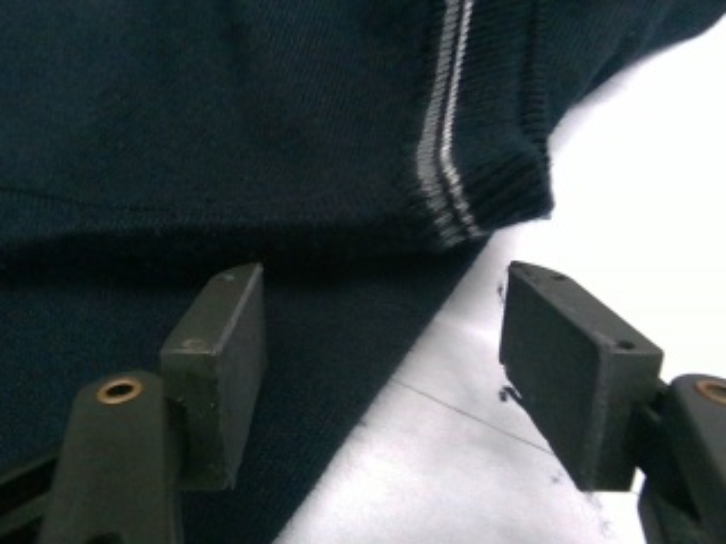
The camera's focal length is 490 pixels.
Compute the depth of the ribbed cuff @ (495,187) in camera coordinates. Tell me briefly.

Roughly 113mm from the viewpoint.

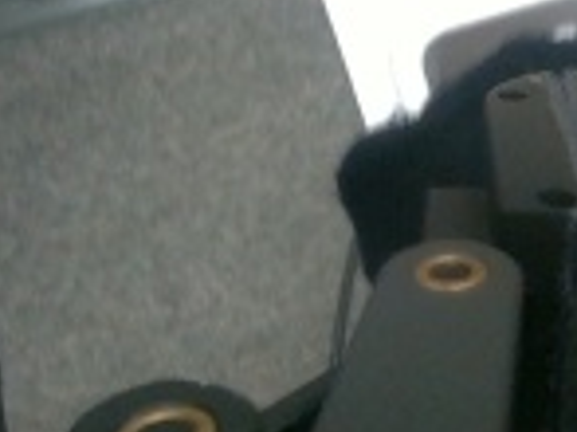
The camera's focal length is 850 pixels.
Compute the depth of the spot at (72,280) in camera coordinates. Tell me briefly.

Roughly 1046mm from the viewpoint.

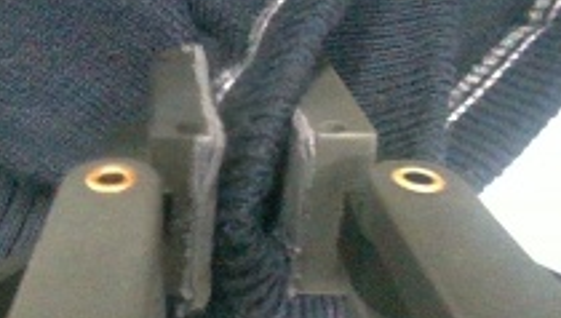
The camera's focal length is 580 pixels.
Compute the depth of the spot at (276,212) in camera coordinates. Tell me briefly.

Roughly 98mm from the viewpoint.

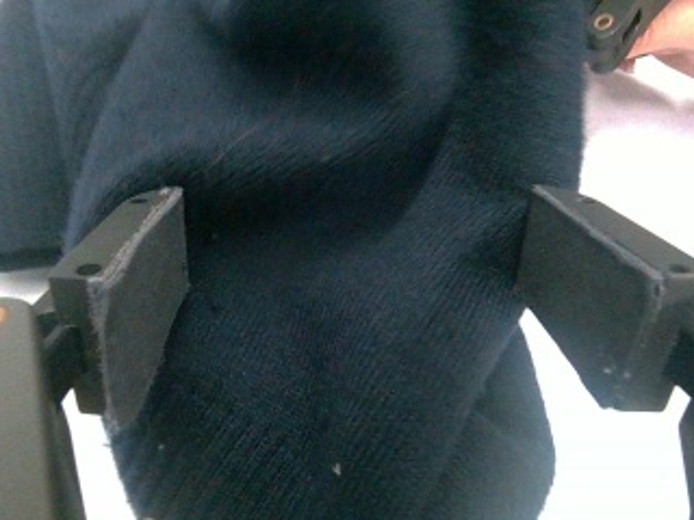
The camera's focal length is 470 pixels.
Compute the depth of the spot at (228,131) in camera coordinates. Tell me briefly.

Roughly 102mm from the viewpoint.

